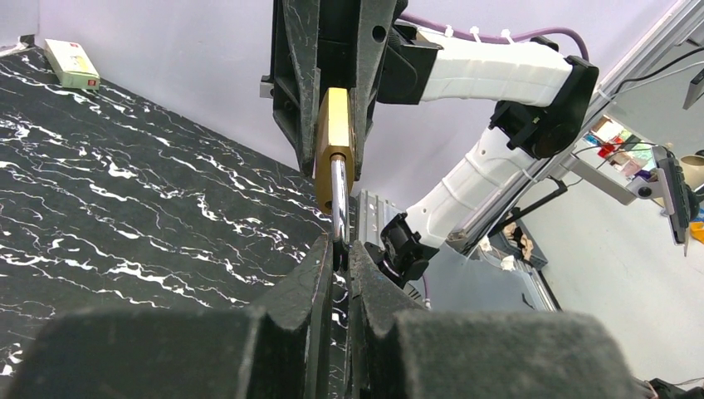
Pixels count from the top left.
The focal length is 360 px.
Q: What is the depth value of the spot at pixel (647,356)? Measure in centimeters.
A: 201.6 cm.
Q: What is the depth value of the spot at pixel (545,26)? Measure in centimeters.
A: 66.0 cm.
Q: What is the depth value of the spot at pixel (445,49)? Measure in centimeters.
A: 33.6 cm.
Q: What is the depth value of the spot at pixel (264,111)? Measure in centimeters.
A: 77.0 cm.
Q: What is the depth value of the spot at pixel (91,228)? Measure in centimeters.
A: 46.4 cm.
Q: What is the depth value of the spot at pixel (121,77)? Measure in centimeters.
A: 74.0 cm.
Q: Give me the range from the camera to the spot at pixel (594,307). Measure in centimeters.
A: The camera is 237.6 cm from the spot at pixel (594,307).
